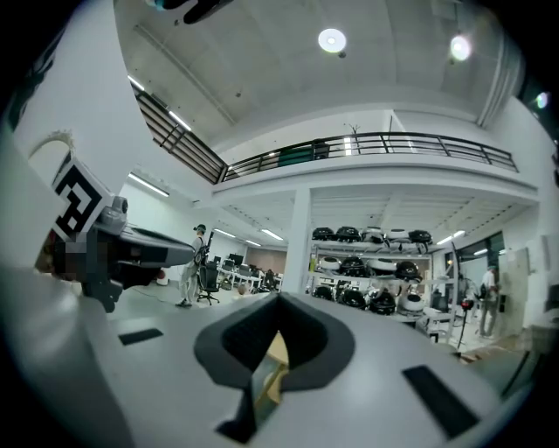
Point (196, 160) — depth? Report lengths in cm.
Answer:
Approximately 273cm.
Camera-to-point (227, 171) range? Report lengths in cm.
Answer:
Around 354cm.
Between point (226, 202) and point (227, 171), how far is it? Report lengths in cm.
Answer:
Around 126cm, point to point.
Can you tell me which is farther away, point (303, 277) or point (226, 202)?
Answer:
I think point (226, 202).
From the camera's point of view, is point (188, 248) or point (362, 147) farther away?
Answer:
Point (362, 147) lies farther out.
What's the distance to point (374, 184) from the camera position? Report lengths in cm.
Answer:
Somewhere near 148cm.
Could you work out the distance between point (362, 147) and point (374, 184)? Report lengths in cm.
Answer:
Estimated: 96cm.
